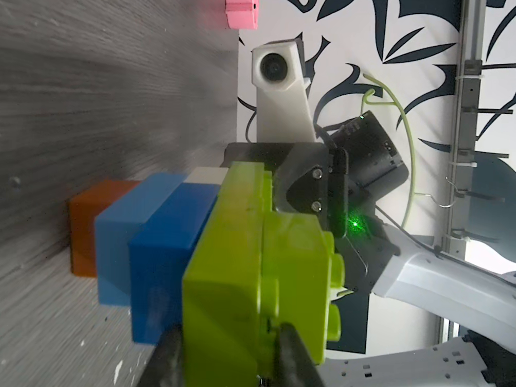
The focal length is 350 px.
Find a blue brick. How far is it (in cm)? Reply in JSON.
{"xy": [126, 215], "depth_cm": 12.8}
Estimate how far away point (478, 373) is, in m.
0.36
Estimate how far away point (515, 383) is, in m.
0.34
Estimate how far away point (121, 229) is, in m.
0.12
